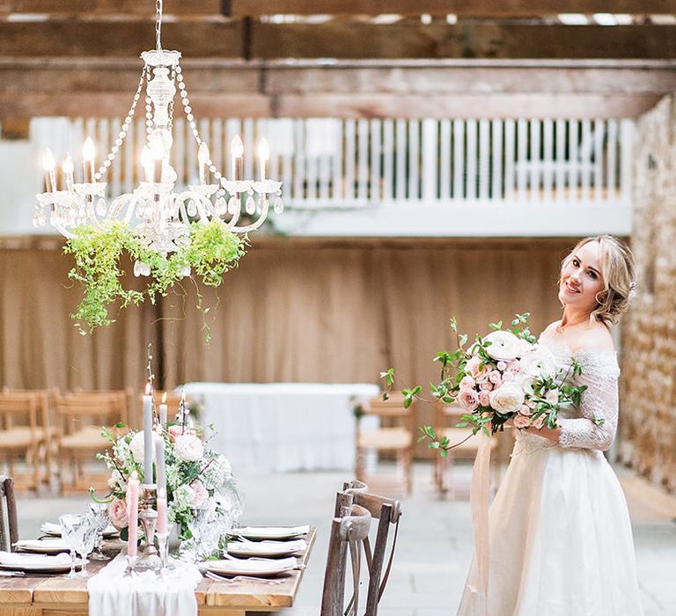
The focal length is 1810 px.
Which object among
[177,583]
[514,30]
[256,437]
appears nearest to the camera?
[177,583]

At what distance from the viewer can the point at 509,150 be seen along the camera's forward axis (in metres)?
20.6

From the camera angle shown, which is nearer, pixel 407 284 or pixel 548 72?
pixel 548 72

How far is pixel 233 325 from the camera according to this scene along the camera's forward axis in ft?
72.6

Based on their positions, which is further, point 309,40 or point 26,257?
point 26,257

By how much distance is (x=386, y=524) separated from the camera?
6046 mm

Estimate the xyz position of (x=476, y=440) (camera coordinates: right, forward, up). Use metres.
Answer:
(1.38, 18.02, -1.32)

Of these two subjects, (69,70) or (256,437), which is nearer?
(69,70)

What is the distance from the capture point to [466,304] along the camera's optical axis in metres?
21.9

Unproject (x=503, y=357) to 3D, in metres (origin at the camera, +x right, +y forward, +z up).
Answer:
(0.60, 6.54, -0.18)

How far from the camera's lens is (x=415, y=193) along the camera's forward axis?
2080 centimetres

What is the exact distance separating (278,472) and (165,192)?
13122mm

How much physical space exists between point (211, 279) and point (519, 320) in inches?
46.6

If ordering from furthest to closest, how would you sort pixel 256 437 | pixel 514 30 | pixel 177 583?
pixel 256 437
pixel 514 30
pixel 177 583

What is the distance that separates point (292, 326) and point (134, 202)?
1486 cm

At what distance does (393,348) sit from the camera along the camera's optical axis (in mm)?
22066

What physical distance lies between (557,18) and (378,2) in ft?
39.3

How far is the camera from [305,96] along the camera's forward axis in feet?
53.4

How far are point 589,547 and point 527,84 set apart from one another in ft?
31.0

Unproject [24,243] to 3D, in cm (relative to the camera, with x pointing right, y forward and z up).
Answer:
(-375, 2161, 77)

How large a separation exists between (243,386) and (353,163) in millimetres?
2990

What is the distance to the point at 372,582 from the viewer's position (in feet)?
19.9

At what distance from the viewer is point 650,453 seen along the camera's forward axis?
1838cm
